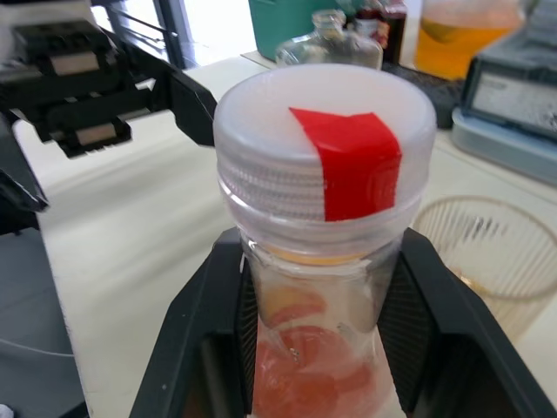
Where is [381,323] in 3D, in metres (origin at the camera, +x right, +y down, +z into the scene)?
(0.024, 0.028, 0.080)

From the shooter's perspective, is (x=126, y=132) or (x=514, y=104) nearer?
(x=126, y=132)

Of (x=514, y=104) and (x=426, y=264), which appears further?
(x=514, y=104)

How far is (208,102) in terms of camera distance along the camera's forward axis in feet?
0.51

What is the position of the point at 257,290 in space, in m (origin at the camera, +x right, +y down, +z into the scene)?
(-0.005, 0.019, 0.074)

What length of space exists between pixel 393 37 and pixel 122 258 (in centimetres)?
47.4

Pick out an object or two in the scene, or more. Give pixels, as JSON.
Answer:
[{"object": "red tape strip", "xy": [348, 160]}]

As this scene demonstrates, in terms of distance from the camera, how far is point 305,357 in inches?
3.31

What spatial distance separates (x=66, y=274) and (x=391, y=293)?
28.5 cm

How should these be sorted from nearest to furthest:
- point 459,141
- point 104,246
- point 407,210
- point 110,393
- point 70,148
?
point 407,210, point 70,148, point 110,393, point 104,246, point 459,141

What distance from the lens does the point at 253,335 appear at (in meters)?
0.07

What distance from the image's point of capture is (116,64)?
16.1cm

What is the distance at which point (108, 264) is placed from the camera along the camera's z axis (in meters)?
0.28

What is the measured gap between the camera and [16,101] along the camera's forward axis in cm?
14.4

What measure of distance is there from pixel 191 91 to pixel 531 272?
7.38 inches

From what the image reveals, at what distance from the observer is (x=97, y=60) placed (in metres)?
0.15

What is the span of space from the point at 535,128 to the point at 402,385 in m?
0.35

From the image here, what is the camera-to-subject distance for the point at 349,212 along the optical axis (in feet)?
0.18
